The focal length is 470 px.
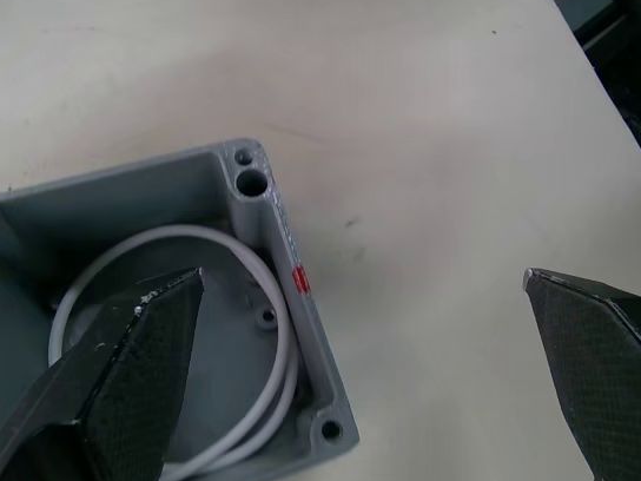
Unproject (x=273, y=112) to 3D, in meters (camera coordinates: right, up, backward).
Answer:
(-0.017, 0.046, -0.171)

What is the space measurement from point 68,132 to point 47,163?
0.013 meters

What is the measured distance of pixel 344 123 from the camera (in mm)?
173

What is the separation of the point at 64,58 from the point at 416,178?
0.443ft

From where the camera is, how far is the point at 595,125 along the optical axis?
19.2cm

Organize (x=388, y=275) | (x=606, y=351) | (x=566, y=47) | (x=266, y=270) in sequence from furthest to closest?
(x=566, y=47), (x=388, y=275), (x=266, y=270), (x=606, y=351)

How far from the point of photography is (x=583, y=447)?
0.078 m

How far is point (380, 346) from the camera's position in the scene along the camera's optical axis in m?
0.141

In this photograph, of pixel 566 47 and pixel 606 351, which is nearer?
pixel 606 351

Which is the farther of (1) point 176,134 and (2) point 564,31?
(2) point 564,31

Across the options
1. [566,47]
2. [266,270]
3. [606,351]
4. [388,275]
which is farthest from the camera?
[566,47]

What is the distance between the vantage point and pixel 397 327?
145 mm

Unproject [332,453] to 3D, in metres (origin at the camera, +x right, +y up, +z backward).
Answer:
(0.003, -0.042, -0.092)

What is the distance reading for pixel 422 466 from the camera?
0.129 meters

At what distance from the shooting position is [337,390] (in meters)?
0.096

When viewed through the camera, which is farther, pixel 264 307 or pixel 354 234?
pixel 354 234

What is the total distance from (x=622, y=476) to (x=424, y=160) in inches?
4.80

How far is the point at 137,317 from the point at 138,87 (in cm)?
12.4

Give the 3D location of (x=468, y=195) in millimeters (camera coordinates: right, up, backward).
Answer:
(53, 16, -169)

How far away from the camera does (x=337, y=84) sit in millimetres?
179

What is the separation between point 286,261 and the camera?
10.5 cm

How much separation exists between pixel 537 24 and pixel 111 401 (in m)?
0.228

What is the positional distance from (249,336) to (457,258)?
7.5 cm
